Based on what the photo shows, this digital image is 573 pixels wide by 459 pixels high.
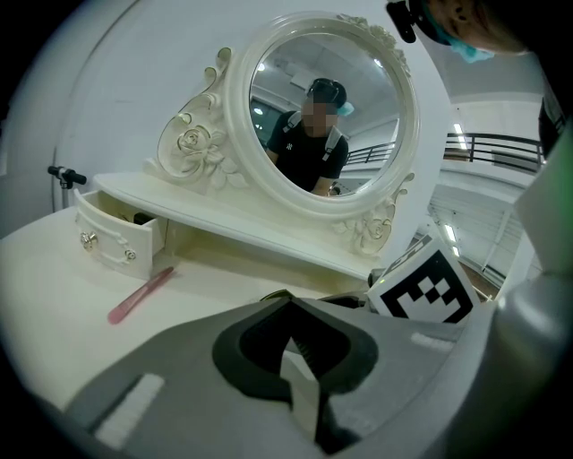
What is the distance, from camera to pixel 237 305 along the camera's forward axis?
0.173 m

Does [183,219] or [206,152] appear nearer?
[183,219]

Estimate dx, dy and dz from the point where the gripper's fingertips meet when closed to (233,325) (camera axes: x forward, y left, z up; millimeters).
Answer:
(-53, 35, 6)

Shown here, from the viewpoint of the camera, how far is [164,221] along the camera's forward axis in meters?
0.153

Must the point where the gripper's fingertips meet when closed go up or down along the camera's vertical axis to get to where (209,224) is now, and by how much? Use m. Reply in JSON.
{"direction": "up", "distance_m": 0.062}

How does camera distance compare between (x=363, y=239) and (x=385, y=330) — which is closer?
(x=385, y=330)

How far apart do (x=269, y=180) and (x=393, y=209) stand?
37.9cm

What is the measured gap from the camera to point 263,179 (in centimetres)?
25.6

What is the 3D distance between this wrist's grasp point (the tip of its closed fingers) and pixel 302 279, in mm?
211

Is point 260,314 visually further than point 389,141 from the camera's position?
No

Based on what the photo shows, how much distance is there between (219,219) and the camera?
0.185 meters

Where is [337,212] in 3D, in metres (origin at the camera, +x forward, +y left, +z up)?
(0.313, -0.120, 0.047)

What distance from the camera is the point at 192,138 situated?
0.192 metres

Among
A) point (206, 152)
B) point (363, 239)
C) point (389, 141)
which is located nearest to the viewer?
point (206, 152)

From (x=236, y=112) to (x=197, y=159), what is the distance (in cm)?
11.8

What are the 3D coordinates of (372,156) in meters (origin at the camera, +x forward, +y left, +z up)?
(3.451, -2.577, 2.301)

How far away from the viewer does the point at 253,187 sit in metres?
0.267

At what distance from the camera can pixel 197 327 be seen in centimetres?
5.1

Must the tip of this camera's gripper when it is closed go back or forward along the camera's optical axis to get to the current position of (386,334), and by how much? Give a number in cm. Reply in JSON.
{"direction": "back", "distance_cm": 6.7}

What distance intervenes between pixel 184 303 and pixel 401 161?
582 millimetres

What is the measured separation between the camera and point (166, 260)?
0.548ft

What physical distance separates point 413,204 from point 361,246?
0.345 meters

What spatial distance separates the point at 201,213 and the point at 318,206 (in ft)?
0.753

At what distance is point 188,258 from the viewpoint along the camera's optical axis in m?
0.198

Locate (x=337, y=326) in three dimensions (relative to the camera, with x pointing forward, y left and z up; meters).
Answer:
(0.057, -0.024, -0.047)

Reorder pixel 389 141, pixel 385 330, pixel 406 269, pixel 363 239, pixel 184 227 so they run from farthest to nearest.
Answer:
pixel 389 141
pixel 363 239
pixel 184 227
pixel 406 269
pixel 385 330

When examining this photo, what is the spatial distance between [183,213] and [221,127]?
0.621 ft
